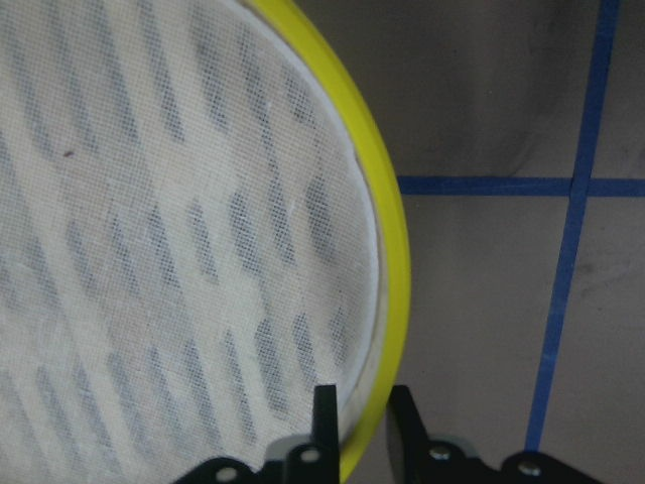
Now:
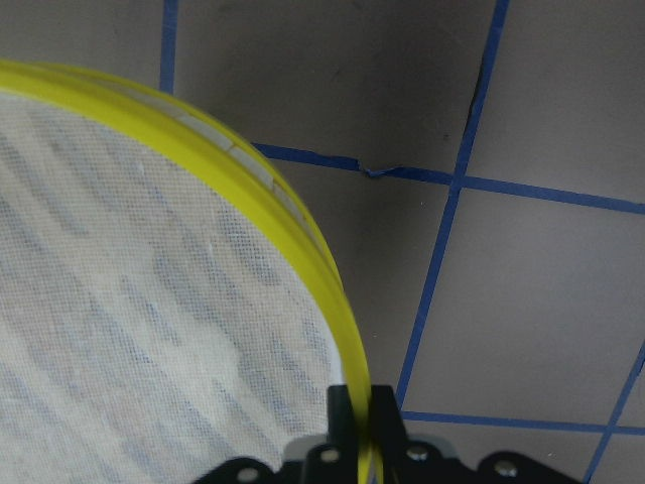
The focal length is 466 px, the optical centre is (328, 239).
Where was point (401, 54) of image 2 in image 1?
out of view
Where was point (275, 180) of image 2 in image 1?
moved
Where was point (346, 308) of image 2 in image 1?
moved
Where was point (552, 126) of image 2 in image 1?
out of view
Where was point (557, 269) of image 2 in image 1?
out of view
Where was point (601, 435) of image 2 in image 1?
out of view
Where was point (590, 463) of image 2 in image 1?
out of view
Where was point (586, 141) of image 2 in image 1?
out of view
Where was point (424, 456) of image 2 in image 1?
on the gripper
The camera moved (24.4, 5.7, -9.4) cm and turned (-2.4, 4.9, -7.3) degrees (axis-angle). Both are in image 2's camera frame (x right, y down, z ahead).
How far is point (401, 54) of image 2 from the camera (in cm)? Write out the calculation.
Same point in image 1: out of view, so can't triangulate
Estimated depth ≈ 35.2 cm
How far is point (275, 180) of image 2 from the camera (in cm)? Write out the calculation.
Same point in image 1: it moved, so can't triangulate
Estimated depth ≈ 14.3 cm
